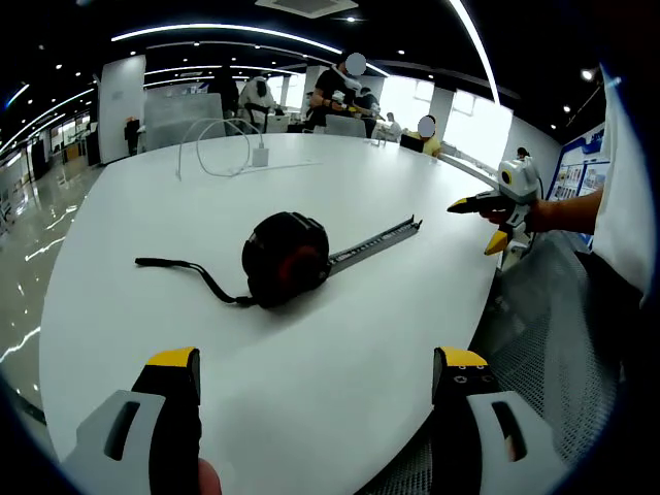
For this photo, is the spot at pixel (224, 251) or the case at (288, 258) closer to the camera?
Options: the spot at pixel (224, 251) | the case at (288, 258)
the case at (288, 258)
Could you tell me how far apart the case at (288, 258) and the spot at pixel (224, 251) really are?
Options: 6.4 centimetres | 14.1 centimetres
14.1 centimetres
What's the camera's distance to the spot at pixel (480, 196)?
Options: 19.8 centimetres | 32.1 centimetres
32.1 centimetres
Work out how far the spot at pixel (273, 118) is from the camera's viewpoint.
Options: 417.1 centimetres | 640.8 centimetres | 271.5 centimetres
271.5 centimetres
